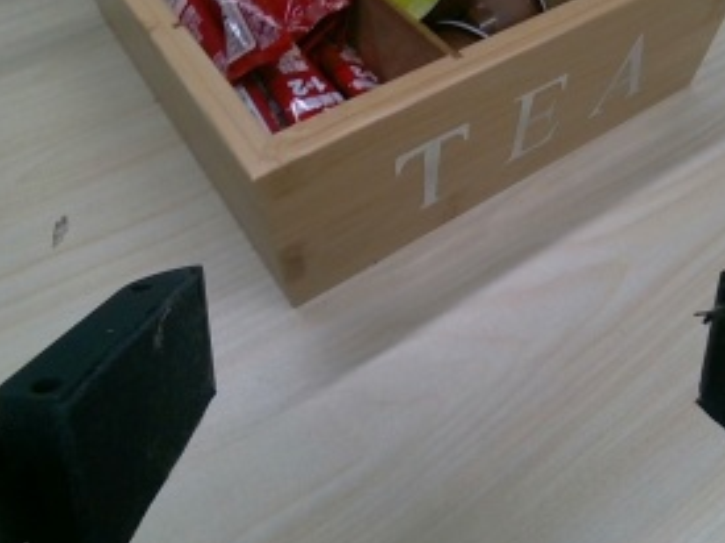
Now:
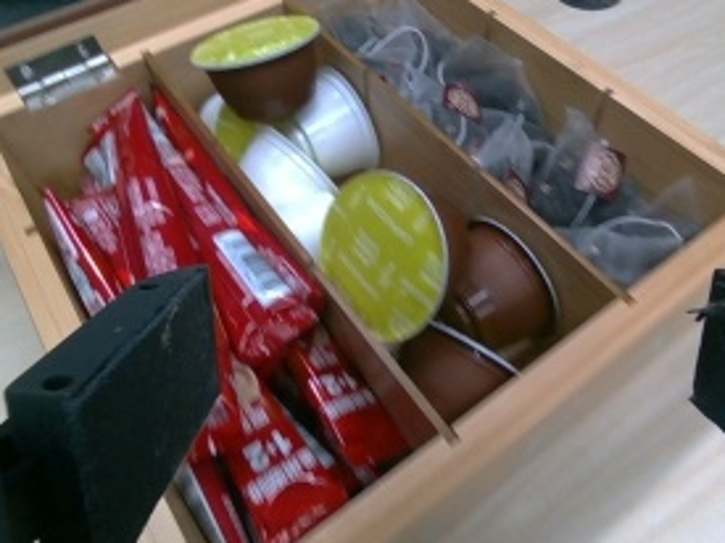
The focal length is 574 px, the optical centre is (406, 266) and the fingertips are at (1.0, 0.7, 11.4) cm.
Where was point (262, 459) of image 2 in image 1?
[302, 89]
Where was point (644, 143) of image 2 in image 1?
out of view
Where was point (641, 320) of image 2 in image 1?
[615, 0]
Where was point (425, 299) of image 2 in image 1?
out of view
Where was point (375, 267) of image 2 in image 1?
out of view
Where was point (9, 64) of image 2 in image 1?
out of view
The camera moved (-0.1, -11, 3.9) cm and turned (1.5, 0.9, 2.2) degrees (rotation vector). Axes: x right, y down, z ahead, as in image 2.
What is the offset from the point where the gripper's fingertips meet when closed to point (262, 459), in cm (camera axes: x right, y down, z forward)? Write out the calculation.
Match in image 1: (302, 89)
Lens distortion: small
With the camera's turn undone = (302, 89) rotated by (-1.5, -0.9, -2.2) degrees = (287, 109)
Parallax in y = 109 - 459 = -350 px
Pixels from centre = 109 - 266 = -157 px
Depth = (focal length * move down - pixels from centre * move ahead) / parallax = (574 * (-11) - (-157) * 3.9) / (-350) = (-6314 - (-612.3)) / (-350) = -5701.7 / (-350) = 16.3 cm
Right of the camera = (x - centre x) * depth / focal length = (262 - 406) * 16.3 / 574 = -4.1 cm
Down from the camera = (y - centre y) * depth / focal length = (459 - 266) * 16.3 / 574 = 5.5 cm
Offset = (right, down, depth) - fingertips = (-4.1, 5.5, 16.3) - (1.0, 0.7, 11.4) = (-5.1, 4.8, 4.9) cm
Between the fingers? no
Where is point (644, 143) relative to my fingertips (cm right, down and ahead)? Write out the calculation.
Match in image 1: out of view, so can't triangulate
Depth by eye ≈ 22.5 cm
Right of the camera = (x - centre x) * depth / focal length = (644 - 406) * 22.5 / 574 = 9.3 cm
Down from the camera = (y - centre y) * depth / focal length = (143 - 266) * 22.5 / 574 = -4.8 cm
Offset = (right, down, depth) - fingertips = (9.3, -4.8, 22.5) - (1.0, 0.7, 11.4) = (8.3, -5.5, 11.1) cm
Between the fingers? no
